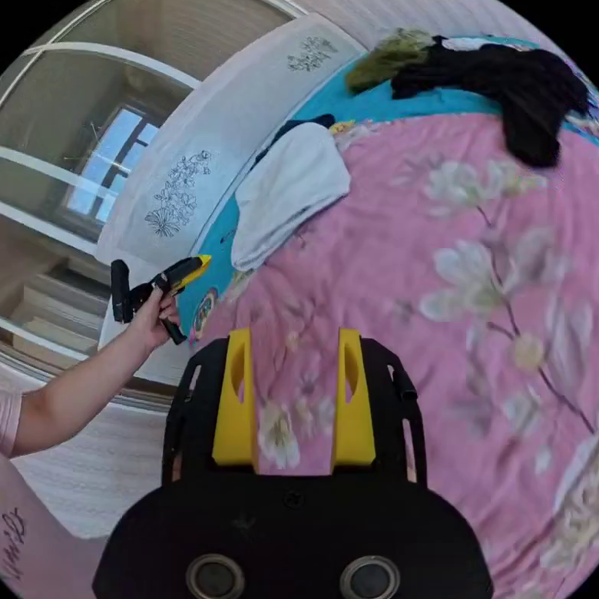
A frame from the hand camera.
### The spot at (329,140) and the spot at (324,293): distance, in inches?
The vector from the spot at (329,140) to the spot at (324,293) has a length of 15.2 in.

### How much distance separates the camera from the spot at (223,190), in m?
The spot at (223,190) is at a depth of 0.786 m.

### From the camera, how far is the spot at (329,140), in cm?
Relative to the camera, the spot at (329,140) sits at a depth of 41.6 cm.

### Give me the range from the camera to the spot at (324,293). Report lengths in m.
Along the camera's viewing axis, the spot at (324,293) is 0.262 m out.

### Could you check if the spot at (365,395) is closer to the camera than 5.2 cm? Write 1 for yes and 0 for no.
0

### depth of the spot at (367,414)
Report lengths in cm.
The camera sees the spot at (367,414) at a depth of 6.7 cm.

